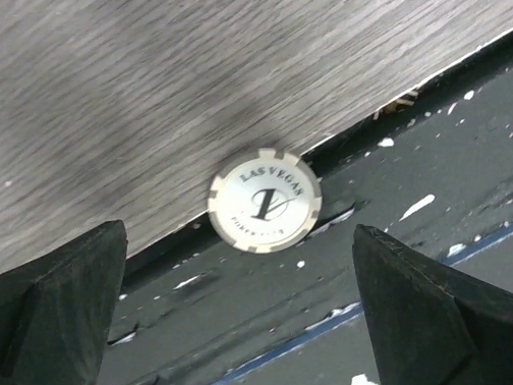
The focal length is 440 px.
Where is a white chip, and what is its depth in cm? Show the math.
Location: (265, 191)
Edges: (210, 219), (318, 183)
Apparent size = sqrt((318 - 210)^2 + (219 - 183)^2) = 114 px
Physical size: about 4.0 cm
Depth = focal length * physical size / apparent size = 440 * 4.0 / 114 = 15.4 cm
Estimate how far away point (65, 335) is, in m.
0.101
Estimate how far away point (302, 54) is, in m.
0.138
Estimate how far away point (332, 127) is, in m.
0.149
